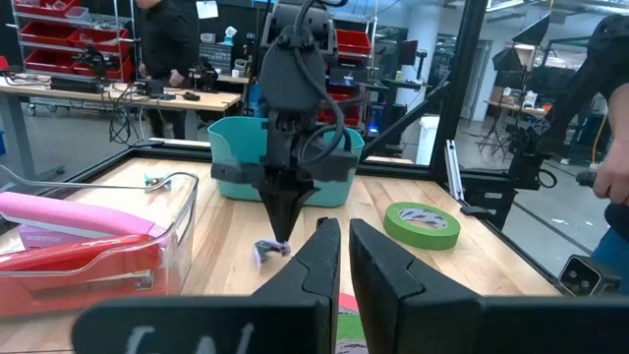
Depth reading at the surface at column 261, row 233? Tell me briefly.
The surface at column 261, row 233 sits about 47 cm away.

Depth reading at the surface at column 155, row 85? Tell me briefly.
The surface at column 155, row 85 sits about 210 cm away.

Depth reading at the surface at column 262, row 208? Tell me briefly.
The surface at column 262, row 208 sits about 55 cm away.

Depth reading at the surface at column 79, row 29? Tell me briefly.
The surface at column 79, row 29 sits about 374 cm away.

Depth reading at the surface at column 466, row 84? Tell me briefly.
The surface at column 466, row 84 sits about 70 cm away.

